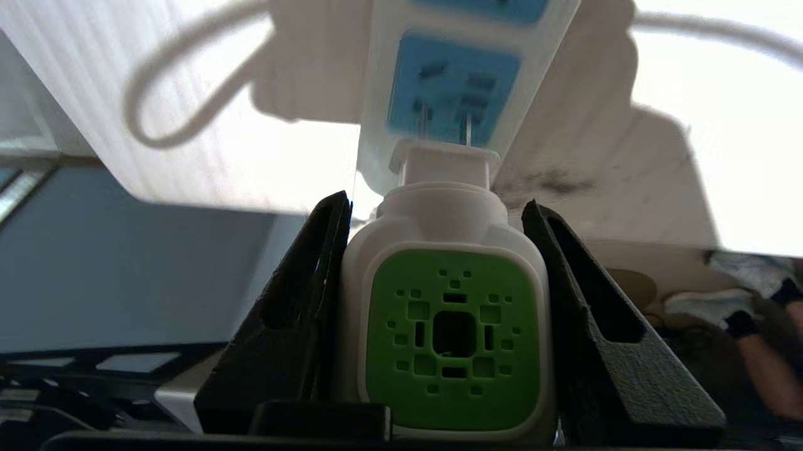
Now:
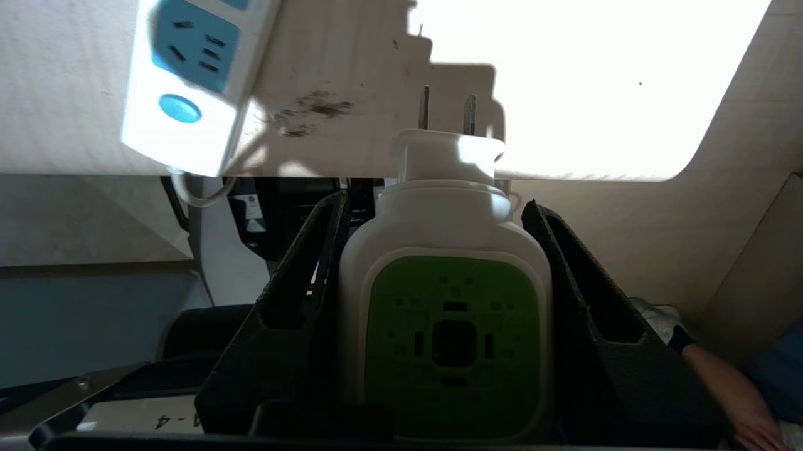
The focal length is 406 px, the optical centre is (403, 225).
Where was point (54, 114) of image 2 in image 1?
[222, 168]
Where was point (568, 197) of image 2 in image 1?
hidden
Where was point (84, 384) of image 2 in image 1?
hidden
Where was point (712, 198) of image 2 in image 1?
out of view
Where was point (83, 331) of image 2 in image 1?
[189, 230]
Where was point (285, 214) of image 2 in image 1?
hidden
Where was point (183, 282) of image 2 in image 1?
hidden
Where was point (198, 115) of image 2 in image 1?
hidden
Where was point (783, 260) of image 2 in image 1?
out of view
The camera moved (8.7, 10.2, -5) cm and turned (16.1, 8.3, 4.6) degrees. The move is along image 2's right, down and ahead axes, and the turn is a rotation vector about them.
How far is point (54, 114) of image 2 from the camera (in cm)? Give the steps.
In image 1: (222, 168)
Lens distortion: small
Without the rotation = (222, 168) rotated by (-16.1, -8.3, -4.6) degrees = (145, 302)
Shift in y = 302 - 114 = 188 px
Pixels from centre = 302 - 225 = 77 px
Depth = (focal length * move down - pixels from centre * move ahead) / shift = (406 * 10.2 - 77 * (-5)) / 188 = (4141.2 - (-385)) / 188 = 4526.2 / 188 = 24.1 cm
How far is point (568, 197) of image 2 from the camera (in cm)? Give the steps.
In image 1: hidden, so can't triangulate
Depth: about 126.7 cm
